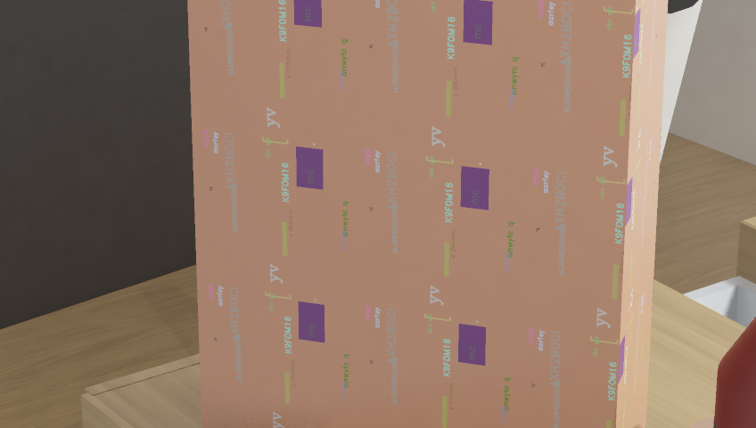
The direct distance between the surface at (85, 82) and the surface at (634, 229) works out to three hundred thirty-seven centimetres.
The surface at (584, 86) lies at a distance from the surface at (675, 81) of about fifty-five centimetres.
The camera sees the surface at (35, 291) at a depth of four hundred twenty-two centimetres.
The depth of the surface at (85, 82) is four hundred fifteen centimetres.
